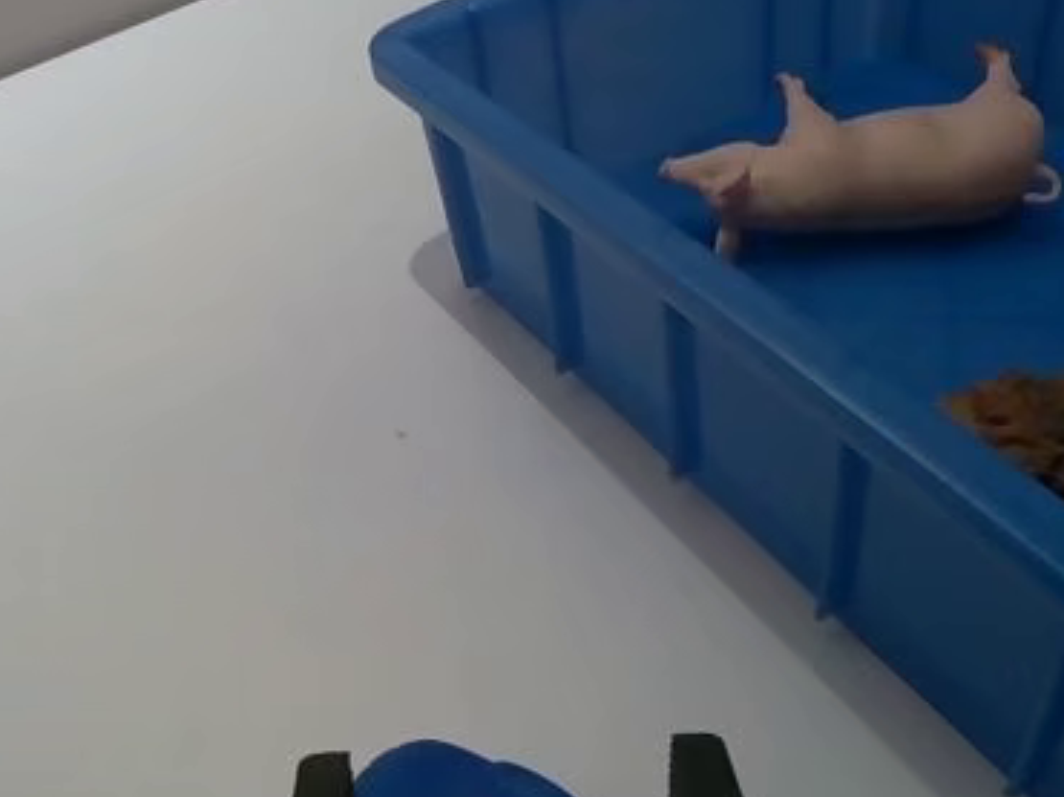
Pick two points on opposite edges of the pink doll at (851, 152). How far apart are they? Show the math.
True span: about 9.1 cm
Edge pixels: (668, 179), (1041, 126)
Span in the image = sqrt((1041 - 668)^2 + (179 - 126)^2) = 377 px
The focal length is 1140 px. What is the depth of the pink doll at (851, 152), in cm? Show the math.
Depth = focal length * true span / span in the image = 1140 * 9.1 / 377 = 27.5 cm
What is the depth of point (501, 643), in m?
0.23
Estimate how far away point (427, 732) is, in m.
0.23
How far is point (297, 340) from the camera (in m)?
0.32
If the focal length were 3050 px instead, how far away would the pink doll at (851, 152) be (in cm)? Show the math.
Depth = focal length * true span / span in the image = 3050 * 9.1 / 377 = 73.6 cm
